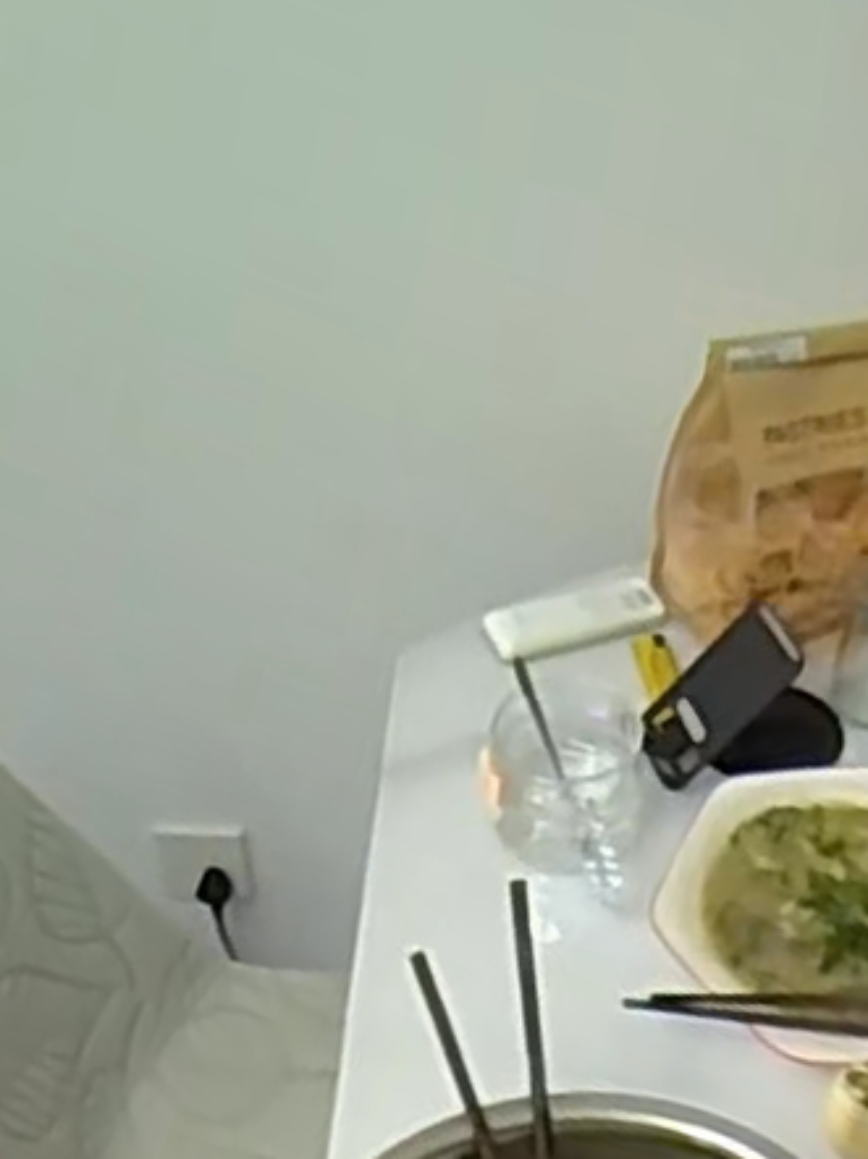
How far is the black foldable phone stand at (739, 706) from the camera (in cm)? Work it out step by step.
Opposite edges: (640, 749), (803, 658)
Actual span ≈ 11.3 cm
Apparent span = sqrt((803 - 640)^2 + (749 - 658)^2) = 187 px
Focal length ≈ 1720 px
Depth = focal length * actual span / apparent span = 1720 * 11.3 / 187 = 103.9 cm
